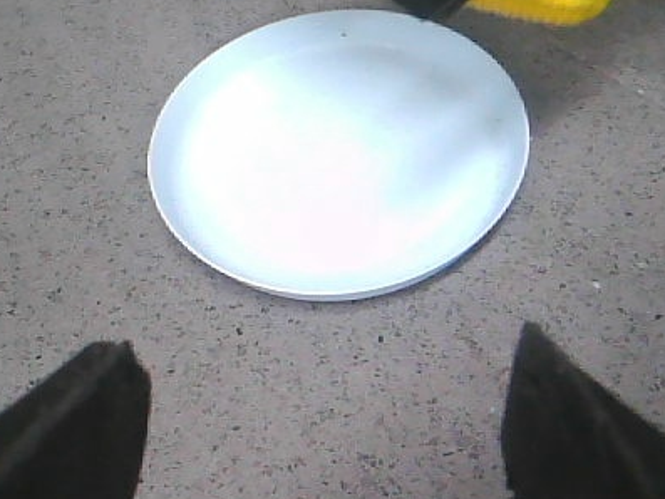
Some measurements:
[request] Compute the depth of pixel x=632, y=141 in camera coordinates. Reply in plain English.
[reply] The depth of pixel x=632, y=141 is 0.400 meters.
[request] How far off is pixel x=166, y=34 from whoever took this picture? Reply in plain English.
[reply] Relative to the camera, pixel x=166, y=34 sits at a depth of 0.485 meters.
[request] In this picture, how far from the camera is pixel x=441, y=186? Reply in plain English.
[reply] Pixel x=441, y=186 sits 0.392 meters from the camera.
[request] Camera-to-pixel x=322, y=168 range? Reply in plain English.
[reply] The camera sees pixel x=322, y=168 at a depth of 0.406 meters.
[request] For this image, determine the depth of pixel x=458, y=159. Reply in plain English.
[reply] The range from the camera to pixel x=458, y=159 is 0.400 meters.
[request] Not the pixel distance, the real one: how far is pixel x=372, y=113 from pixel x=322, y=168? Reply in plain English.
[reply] The 3D distance between pixel x=372, y=113 and pixel x=322, y=168 comes to 0.045 meters.
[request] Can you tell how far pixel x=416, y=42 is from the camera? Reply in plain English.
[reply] Along the camera's viewing axis, pixel x=416, y=42 is 0.438 meters out.
